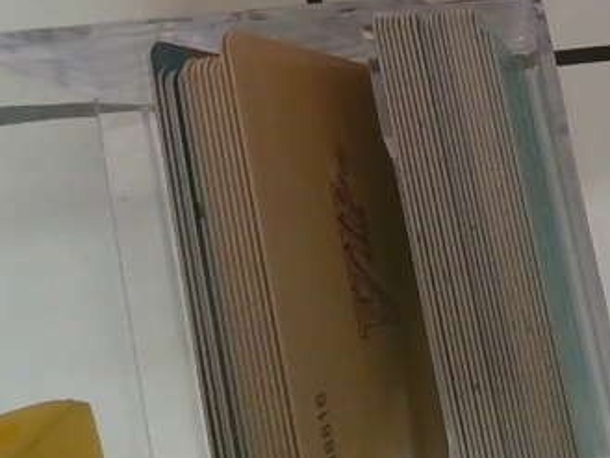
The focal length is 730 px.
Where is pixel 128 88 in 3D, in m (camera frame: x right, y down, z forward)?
(-0.040, -0.033, 0.169)

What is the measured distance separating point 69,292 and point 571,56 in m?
0.130

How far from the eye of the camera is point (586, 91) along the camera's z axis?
173 mm

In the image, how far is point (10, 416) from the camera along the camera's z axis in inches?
3.50

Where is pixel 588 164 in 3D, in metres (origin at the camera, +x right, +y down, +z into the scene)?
(0.069, -0.016, 0.173)

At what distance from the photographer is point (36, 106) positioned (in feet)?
0.552

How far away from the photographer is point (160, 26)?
170 millimetres

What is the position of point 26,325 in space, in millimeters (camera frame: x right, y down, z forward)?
(-61, 21, 167)

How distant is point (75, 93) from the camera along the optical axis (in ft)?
0.554

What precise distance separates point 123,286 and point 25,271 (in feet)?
0.071

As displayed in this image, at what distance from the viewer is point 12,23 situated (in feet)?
0.553

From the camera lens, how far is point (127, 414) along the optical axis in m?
0.167

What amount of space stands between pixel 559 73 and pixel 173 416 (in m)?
0.120

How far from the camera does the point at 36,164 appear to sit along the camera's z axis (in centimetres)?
16.8

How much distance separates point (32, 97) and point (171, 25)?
0.035 meters

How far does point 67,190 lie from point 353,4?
0.256 feet

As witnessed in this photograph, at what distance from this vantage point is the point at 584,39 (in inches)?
6.83
